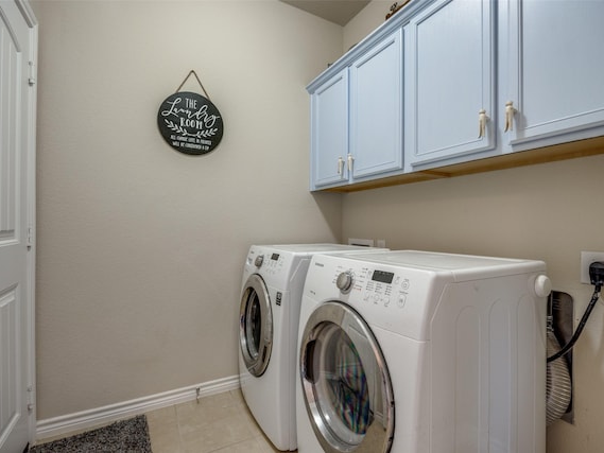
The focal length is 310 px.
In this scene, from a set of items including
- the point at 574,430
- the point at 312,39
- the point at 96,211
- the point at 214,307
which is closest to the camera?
the point at 574,430

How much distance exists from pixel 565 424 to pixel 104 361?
220cm

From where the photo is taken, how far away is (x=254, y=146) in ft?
7.05

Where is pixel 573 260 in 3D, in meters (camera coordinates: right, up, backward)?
(1.04, -0.13, -1.20)

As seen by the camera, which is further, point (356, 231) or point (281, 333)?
point (356, 231)

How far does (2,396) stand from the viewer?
1.25 meters

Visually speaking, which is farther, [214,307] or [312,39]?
[312,39]

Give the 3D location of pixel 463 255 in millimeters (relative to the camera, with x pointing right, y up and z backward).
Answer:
(758, -135, -1459)

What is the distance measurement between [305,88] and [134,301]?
188 centimetres

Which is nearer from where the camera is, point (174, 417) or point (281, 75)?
point (174, 417)

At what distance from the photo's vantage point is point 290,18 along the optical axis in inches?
89.7

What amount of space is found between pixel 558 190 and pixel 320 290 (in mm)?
1034

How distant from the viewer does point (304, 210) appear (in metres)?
2.34

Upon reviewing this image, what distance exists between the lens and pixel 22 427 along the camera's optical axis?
1440 millimetres

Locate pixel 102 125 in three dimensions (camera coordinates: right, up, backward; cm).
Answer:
(-111, 56, -170)

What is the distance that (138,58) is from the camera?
1789mm

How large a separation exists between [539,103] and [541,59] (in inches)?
5.4

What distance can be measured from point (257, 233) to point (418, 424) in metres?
1.54

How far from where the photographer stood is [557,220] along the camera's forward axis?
4.09ft

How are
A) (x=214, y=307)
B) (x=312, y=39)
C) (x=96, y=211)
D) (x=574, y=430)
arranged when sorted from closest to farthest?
(x=574, y=430) → (x=96, y=211) → (x=214, y=307) → (x=312, y=39)

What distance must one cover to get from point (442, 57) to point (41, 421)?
103 inches

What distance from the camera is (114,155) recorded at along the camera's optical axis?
1733 millimetres

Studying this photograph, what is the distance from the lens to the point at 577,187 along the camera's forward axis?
1188 millimetres
